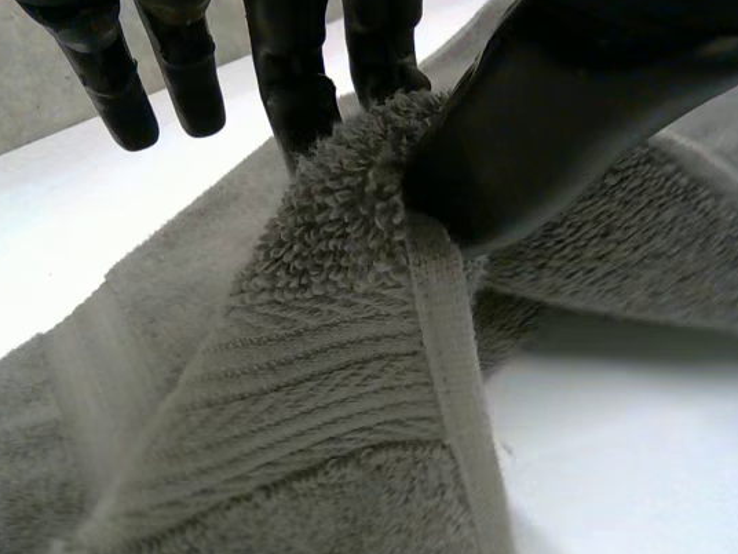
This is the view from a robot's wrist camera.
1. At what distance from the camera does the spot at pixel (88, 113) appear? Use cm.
64.1 centimeters.
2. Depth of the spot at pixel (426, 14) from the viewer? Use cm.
71.1 centimeters.
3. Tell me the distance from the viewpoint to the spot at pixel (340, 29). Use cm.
72.5 centimeters.
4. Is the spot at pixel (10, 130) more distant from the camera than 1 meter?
No.
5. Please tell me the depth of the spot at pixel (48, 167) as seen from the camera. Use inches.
21.7 inches.
